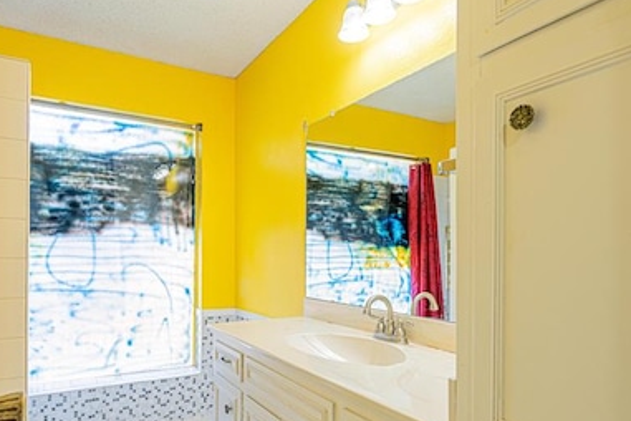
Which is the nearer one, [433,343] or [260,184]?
[433,343]

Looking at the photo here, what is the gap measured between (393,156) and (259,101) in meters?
1.31

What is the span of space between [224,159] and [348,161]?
1.35 m

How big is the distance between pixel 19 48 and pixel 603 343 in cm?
306

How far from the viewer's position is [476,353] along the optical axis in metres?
0.80

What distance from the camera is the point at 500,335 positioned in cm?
76

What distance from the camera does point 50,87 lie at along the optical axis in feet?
8.20

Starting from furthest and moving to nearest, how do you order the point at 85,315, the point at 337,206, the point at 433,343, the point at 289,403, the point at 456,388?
the point at 85,315 → the point at 337,206 → the point at 433,343 → the point at 289,403 → the point at 456,388

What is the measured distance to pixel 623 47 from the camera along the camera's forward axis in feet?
2.15

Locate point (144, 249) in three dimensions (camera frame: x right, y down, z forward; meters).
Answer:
(-1.19, 0.28, 2.76)

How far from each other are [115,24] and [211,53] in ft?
2.02

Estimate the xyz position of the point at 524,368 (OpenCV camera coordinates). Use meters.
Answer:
(0.35, 0.27, 0.72)

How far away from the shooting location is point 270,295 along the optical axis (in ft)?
8.37

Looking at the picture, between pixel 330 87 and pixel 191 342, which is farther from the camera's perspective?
pixel 191 342

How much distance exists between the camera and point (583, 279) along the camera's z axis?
666 millimetres

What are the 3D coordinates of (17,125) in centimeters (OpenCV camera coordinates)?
(-119, -34, 158)

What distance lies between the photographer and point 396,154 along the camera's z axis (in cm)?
184

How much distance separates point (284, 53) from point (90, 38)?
1211mm

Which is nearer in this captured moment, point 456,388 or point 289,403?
point 456,388

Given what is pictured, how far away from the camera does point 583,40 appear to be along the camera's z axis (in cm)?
70

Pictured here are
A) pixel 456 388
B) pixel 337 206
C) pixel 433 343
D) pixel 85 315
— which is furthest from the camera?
pixel 85 315

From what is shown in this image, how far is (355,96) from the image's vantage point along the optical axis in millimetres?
2017

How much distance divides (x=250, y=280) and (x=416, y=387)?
1847 mm
